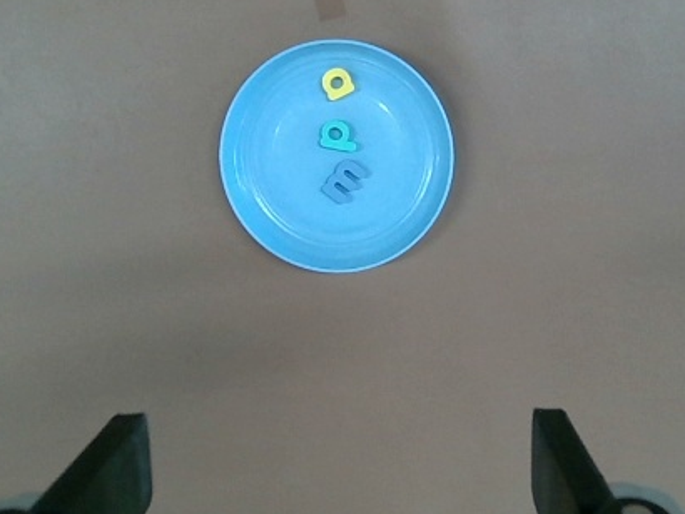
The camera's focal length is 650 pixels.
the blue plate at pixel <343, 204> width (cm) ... 19.7
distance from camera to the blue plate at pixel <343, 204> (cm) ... 56.7
